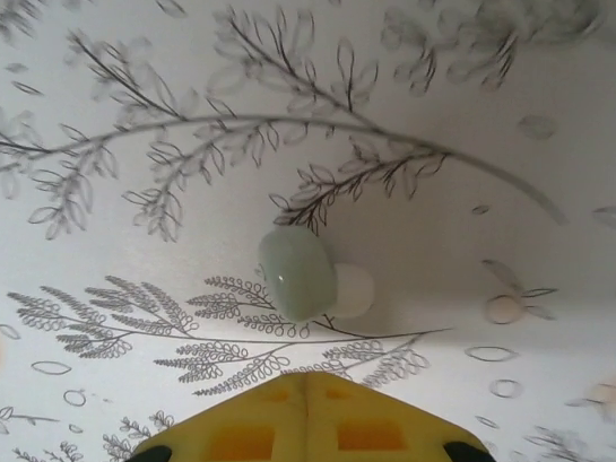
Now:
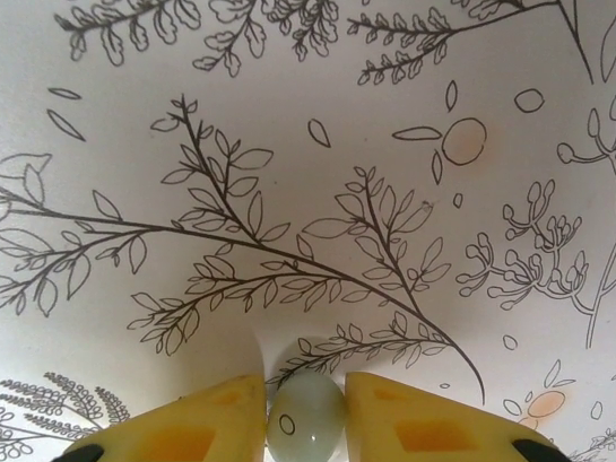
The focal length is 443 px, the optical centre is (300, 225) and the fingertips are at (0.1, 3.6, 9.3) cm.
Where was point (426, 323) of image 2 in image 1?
[396, 138]
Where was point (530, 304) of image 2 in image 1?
[527, 67]
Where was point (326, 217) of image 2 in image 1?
[217, 70]
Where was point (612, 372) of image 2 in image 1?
out of view
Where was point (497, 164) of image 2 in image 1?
out of view
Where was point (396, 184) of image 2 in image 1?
[260, 11]
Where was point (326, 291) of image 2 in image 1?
[264, 141]
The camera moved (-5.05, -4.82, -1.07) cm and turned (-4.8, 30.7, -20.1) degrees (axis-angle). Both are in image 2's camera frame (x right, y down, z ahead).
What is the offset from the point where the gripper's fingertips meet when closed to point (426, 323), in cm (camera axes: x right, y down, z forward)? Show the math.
Match in image 1: (396, 138)
Lens distortion: small
Corrected for the turn = (396, 138) rotated by (4.8, -30.7, 20.1) degrees = (189, 94)
Shift in x = 189 - 426 = -237 px
Pixels from centre = 189 - 300 = -111 px
Depth = (focal length * move right - pixels from centre * move ahead) / shift = (443 * (-5.05) - (-111) * (-1.07)) / (-237) = (-2237.15 - 118.77) / (-237) = -2355.92 / (-237) = 9.9 cm
Right of the camera = (x - centre x) * depth / focal length = (426 - 300) * 9.9 / 443 = 2.8 cm
Down from the camera = (y - centre y) * depth / focal length = (323 - 225) * 9.9 / 443 = 2.2 cm
From the fingertips = (right, down, depth) - fingertips = (2.8, 2.2, 9.9) - (0.1, 3.6, 9.3) = (2.7, -1.4, 0.6) cm
Between the fingers? maybe
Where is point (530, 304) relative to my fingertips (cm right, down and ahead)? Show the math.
Match in image 1: (527, 67)
Lens distortion: small
Corrected for the turn = (527, 67) rotated by (4.8, -30.7, 20.1) degrees = (320, 89)
Shift in y = 89 - 304 = -215 px
Pixels from centre = 89 - 225 = -136 px
Depth = (focal length * move down - pixels from centre * move ahead) / shift = (443 * (-4.82) - (-136) * (-1.07)) / (-215) = (-2135.26 - 145.52) / (-215) = -2280.78 / (-215) = 10.6 cm
Right of the camera = (x - centre x) * depth / focal length = (530 - 300) * 10.6 / 443 = 5.5 cm
Down from the camera = (y - centre y) * depth / focal length = (304 - 225) * 10.6 / 443 = 1.9 cm
From the fingertips = (right, down, depth) - fingertips = (5.5, 1.9, 10.6) - (0.1, 3.6, 9.3) = (5.4, -1.7, 1.3) cm
Between the fingers? no
